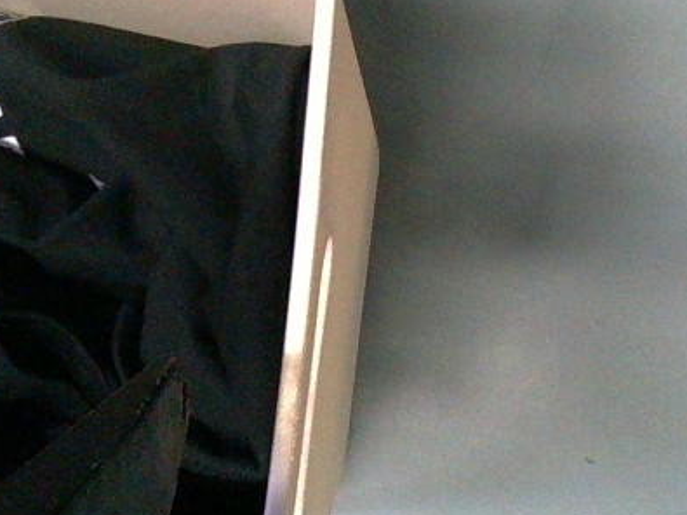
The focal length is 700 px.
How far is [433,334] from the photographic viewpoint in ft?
1.062

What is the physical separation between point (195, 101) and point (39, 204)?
8.3 centimetres

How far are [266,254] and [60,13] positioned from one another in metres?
0.145

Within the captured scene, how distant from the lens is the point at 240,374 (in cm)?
23.2

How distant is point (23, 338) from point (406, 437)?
0.169 m

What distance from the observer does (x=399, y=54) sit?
1.050 feet

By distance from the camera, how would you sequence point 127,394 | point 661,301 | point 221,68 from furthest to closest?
point 661,301, point 221,68, point 127,394

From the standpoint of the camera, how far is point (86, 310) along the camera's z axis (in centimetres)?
29.3

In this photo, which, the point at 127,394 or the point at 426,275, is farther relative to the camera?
the point at 426,275

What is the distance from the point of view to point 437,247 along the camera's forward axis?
1.055 ft

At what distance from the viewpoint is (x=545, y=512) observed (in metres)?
0.320

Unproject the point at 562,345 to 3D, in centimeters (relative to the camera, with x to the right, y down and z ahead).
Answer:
(10.1, 4.0, 31.6)

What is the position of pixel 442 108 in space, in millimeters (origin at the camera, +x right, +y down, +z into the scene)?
(47, -70, 318)

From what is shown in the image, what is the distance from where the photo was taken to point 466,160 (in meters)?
0.318

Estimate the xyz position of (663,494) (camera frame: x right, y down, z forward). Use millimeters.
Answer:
(146, 109, 312)

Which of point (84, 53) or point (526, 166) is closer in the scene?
point (84, 53)

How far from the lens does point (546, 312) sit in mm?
316

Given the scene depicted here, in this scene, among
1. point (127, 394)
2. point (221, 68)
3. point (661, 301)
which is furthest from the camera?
point (661, 301)

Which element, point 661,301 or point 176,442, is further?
point 661,301

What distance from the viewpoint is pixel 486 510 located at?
0.324 meters

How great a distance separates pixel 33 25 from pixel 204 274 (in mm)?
128

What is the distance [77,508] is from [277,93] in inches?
7.57

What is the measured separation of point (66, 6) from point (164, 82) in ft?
0.183
